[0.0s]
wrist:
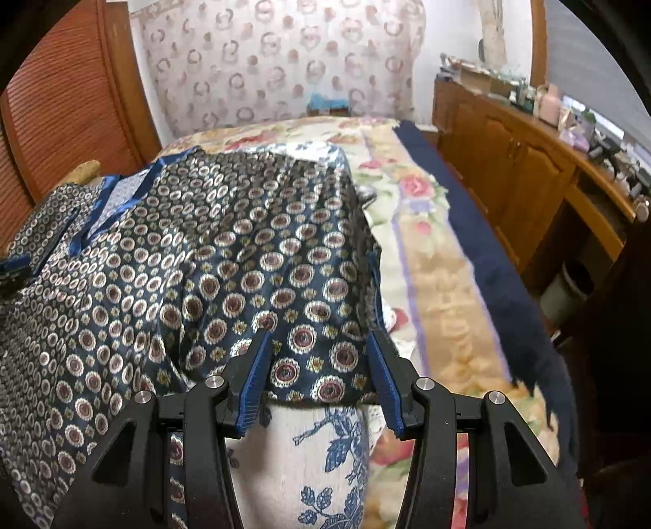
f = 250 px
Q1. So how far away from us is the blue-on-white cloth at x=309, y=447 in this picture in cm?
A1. 9.6 cm.

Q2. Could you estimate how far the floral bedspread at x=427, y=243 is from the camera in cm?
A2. 54.0 cm.

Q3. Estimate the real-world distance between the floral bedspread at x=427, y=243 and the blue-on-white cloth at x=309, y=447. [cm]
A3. 53.2 cm.

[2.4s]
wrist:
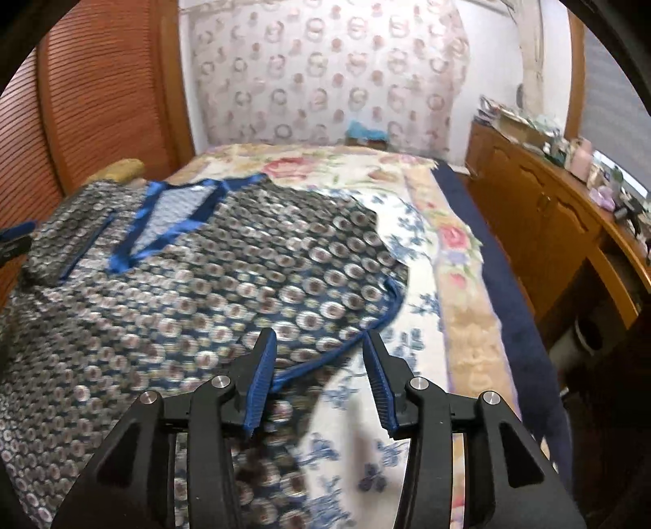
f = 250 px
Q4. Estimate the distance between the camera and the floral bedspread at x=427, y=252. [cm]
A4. 24.4 cm.

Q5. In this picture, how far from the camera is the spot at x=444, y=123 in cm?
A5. 156.9 cm.

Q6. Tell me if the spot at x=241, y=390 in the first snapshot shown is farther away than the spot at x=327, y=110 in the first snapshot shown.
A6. No.

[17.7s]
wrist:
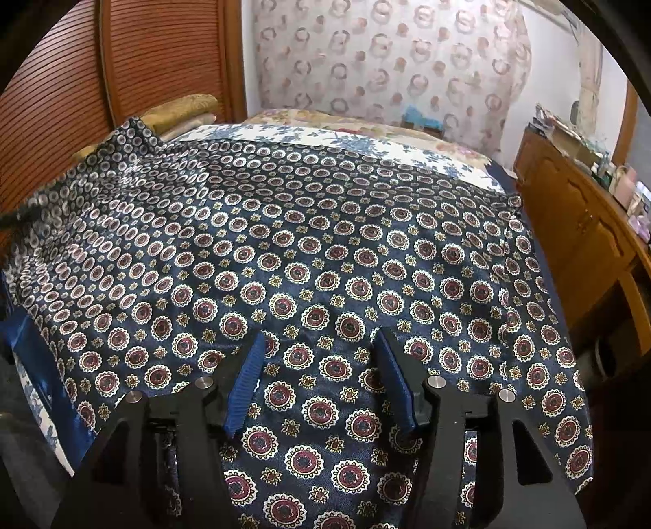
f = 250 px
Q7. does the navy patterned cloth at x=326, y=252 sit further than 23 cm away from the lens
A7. No.

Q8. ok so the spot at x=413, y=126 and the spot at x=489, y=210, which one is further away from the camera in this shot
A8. The spot at x=413, y=126.

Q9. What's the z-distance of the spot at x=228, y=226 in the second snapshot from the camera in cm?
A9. 26.3 cm.

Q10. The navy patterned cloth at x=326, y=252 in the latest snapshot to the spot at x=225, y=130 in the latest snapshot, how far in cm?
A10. 34.4 cm.

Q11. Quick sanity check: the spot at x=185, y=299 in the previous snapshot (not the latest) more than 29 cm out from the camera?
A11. No.

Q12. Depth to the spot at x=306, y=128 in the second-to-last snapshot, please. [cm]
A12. 183.9 cm.

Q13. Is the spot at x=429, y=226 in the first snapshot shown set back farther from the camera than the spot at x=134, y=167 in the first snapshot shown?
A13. No.

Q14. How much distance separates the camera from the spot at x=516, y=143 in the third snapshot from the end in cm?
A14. 78.6 cm.

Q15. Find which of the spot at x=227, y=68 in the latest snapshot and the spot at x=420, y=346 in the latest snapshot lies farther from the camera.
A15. The spot at x=227, y=68 in the latest snapshot.

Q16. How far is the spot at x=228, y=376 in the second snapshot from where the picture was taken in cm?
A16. 7.9 cm.

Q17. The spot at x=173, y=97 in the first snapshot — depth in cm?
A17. 152.3 cm.

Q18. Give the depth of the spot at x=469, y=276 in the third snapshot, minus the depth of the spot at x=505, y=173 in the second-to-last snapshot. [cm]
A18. -102.2 cm.

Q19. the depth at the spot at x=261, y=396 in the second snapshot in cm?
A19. 7.9 cm.

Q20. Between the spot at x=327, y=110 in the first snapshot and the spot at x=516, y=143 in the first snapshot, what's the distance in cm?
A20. 132.5 cm.

